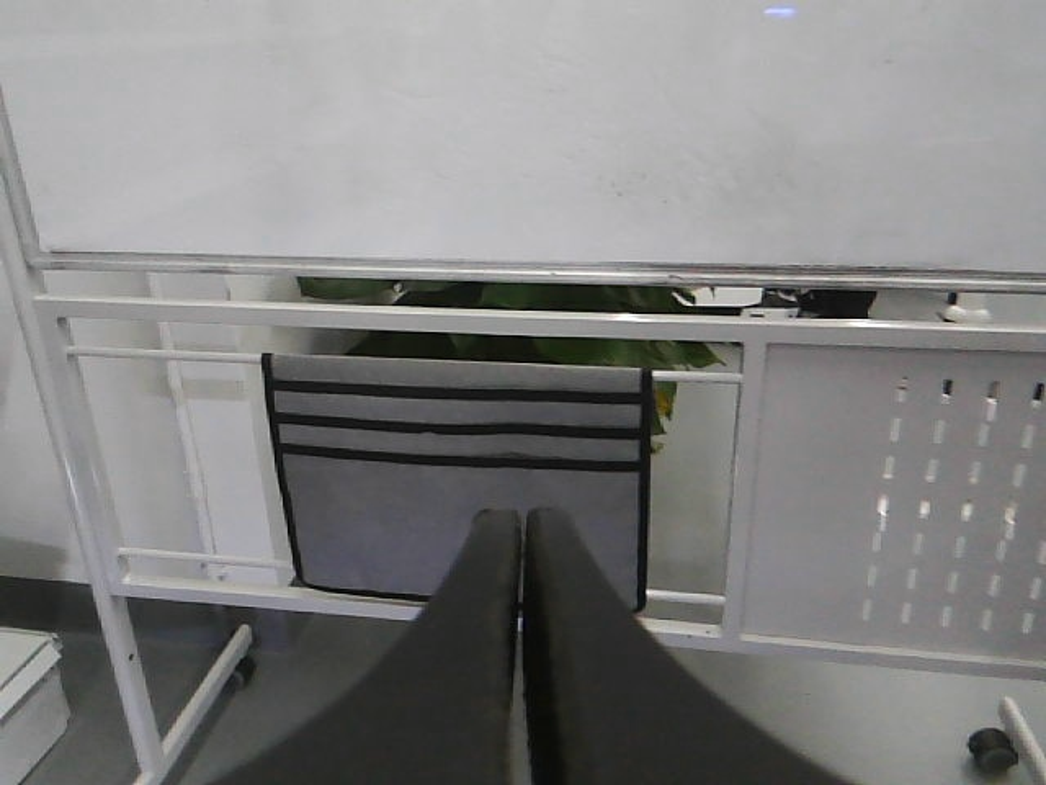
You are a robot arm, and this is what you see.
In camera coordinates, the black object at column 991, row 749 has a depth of 1200 mm.
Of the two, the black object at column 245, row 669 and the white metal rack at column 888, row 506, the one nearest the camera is the white metal rack.
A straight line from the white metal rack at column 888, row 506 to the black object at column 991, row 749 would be 662 mm long.
